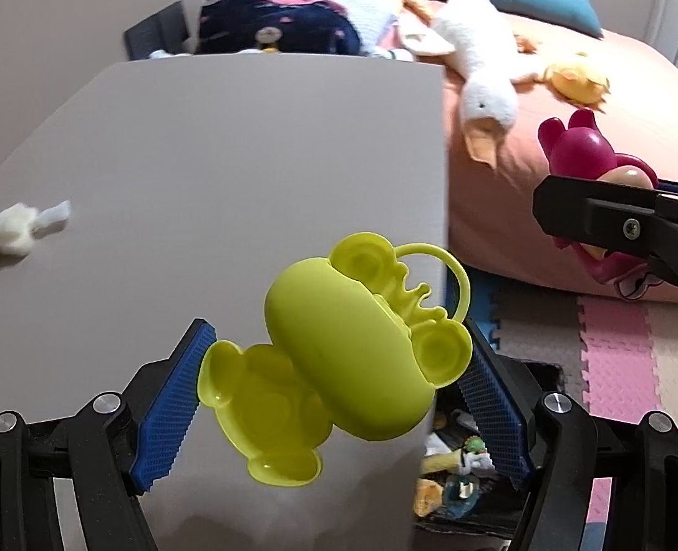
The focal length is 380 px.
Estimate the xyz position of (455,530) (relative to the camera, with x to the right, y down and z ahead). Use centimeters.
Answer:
(20.2, 45.5, 55.2)

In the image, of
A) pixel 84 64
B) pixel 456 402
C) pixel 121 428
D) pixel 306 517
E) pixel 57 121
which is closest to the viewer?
pixel 121 428

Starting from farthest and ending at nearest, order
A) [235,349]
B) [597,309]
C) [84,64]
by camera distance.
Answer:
1. [597,309]
2. [84,64]
3. [235,349]

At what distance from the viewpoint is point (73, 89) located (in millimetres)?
411

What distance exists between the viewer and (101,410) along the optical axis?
0.226 feet

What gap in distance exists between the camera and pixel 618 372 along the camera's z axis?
902 millimetres

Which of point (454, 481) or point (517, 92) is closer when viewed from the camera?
point (454, 481)

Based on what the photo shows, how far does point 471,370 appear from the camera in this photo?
0.096 metres

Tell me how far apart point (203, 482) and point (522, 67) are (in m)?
1.226

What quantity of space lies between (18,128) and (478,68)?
3.196 feet

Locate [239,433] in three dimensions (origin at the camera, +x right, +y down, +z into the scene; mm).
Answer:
(-26, 42, 94)

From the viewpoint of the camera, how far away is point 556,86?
939mm

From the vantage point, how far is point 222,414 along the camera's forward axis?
9.6 centimetres

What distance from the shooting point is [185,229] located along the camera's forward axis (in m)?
0.252

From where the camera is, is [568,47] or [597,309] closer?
[597,309]

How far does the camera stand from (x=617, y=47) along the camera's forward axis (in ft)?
4.323

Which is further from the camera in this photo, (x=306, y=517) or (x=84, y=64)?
(x=84, y=64)

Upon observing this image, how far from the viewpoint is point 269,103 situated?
13.70 inches

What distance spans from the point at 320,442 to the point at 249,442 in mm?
19

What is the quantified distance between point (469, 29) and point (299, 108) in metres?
0.878

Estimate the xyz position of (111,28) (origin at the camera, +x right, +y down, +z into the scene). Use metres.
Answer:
(-0.361, -0.377, 0.434)

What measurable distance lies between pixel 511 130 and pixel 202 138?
29.66 inches

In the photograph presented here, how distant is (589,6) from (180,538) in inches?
95.68
